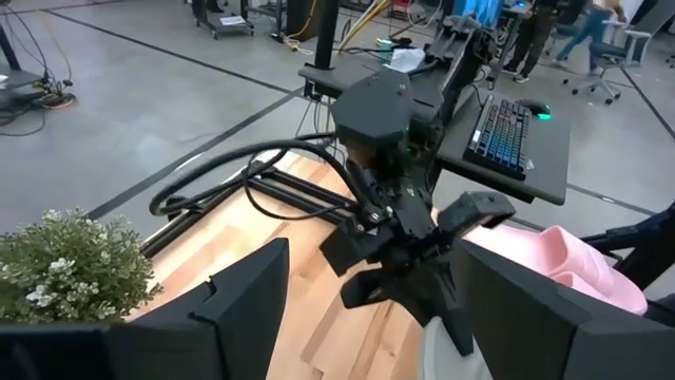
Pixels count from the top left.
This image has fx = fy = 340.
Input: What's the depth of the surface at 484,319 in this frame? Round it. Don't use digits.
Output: nine centimetres
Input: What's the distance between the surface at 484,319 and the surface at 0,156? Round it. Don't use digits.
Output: two hundred ninety-six centimetres
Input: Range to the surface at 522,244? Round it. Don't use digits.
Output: fifty centimetres
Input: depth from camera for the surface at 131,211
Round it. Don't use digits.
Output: one hundred eighty-nine centimetres
